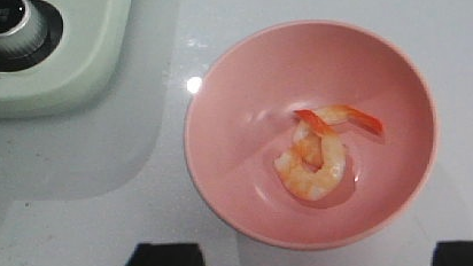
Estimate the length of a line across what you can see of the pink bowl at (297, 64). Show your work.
True size ≈ 13.3 cm
Opposite edges: (204, 198), (416, 71)
Apparent size = √((416 - 204)² + (198 - 71)²) = 247 px
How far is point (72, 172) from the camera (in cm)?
36.2
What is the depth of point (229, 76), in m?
0.325
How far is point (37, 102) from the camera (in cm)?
32.5
